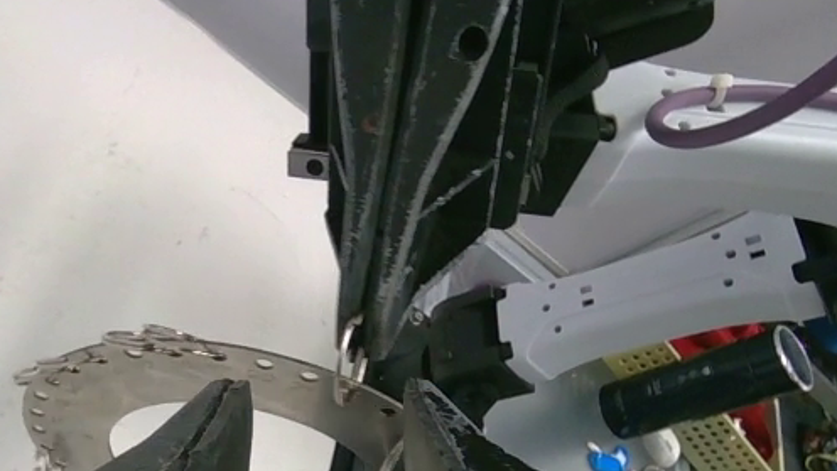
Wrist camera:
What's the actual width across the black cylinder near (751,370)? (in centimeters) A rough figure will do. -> around 6 cm
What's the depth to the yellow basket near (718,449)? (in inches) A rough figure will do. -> around 36 in
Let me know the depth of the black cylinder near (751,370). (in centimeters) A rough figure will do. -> around 73 cm
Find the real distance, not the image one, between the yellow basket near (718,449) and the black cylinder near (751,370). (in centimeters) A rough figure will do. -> around 22 cm
